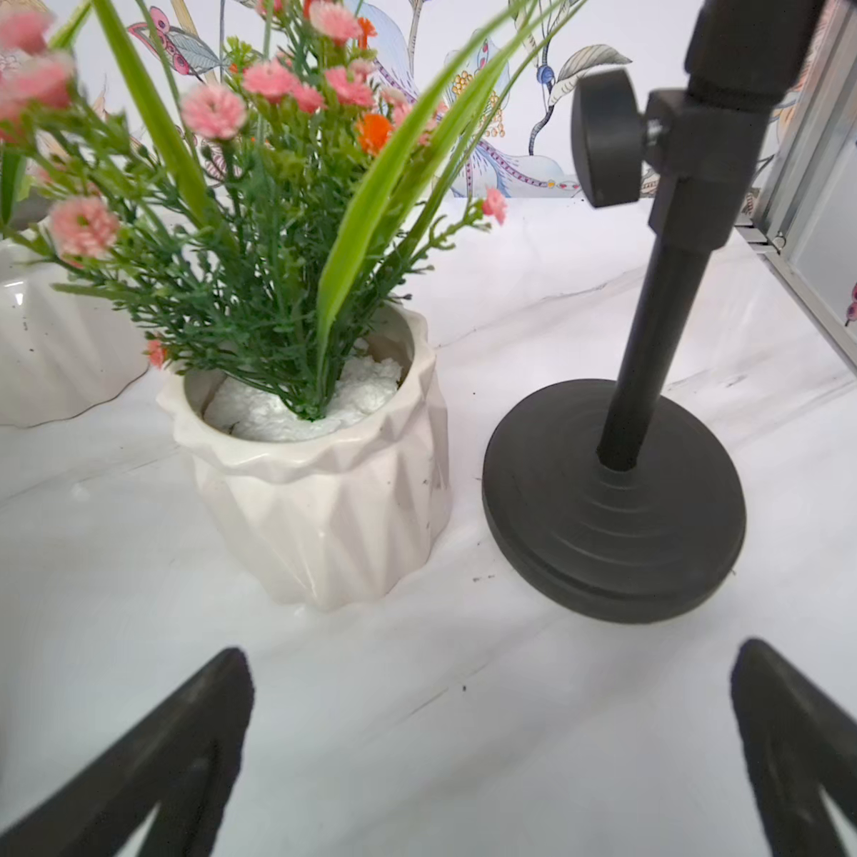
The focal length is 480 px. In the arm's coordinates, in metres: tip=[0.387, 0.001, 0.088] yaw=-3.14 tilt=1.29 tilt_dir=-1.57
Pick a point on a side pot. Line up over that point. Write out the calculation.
Side pot: pixel (36, 352)
Going straight down, the gripper lands at: (481, 783)
Gap right in the image: about -0.204 m
Gap up in the image: about 0.137 m
Image right, in the arm's axes = (cos(yaw), sin(yaw)) = (cos(-3.14), sin(-3.14)) = (-1.000, -0.002)
Image up, in the arm's axes = (-sin(yaw), cos(yaw)) = (0.002, -1.000)
Move = gap right * image right + gap up * image up = -0.204 * (-1.000, -0.002) + 0.137 * (0.002, -1.000) = (0.204, -0.137) m
Goal = tip + move = (0.387, 0.001) + (0.204, -0.137) = (0.591, -0.136) m
Distance to move = sqrt(0.204^2 + (-0.137)^2) = 0.246 m
Already lined up (within 0.02 m)? 0.246 >= 0.02, so no
